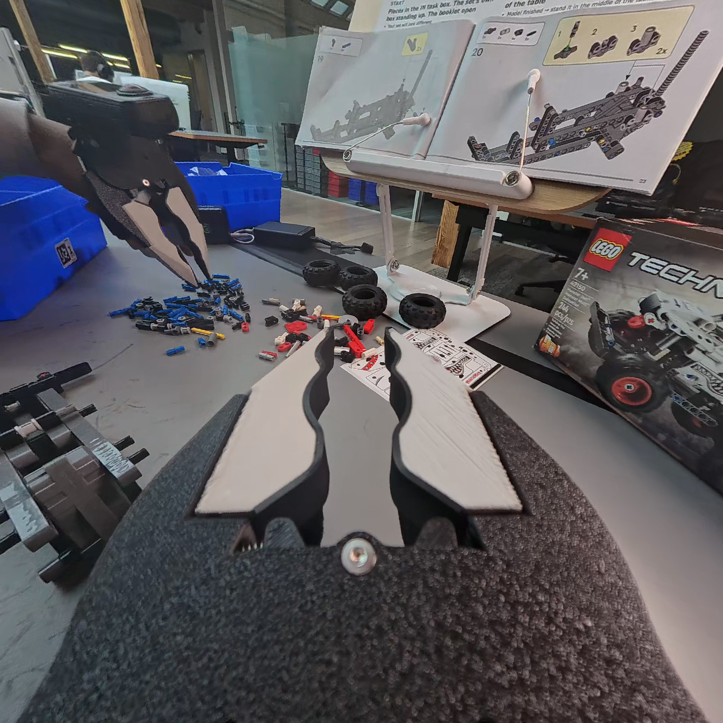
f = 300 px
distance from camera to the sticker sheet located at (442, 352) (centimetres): 32.9
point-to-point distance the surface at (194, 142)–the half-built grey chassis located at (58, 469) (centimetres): 381.2
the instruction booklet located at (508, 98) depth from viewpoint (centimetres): 27.3
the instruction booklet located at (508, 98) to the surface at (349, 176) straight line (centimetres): 18.4
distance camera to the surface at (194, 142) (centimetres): 291.5
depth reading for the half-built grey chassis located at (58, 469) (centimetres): 13.5
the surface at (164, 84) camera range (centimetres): 328.0
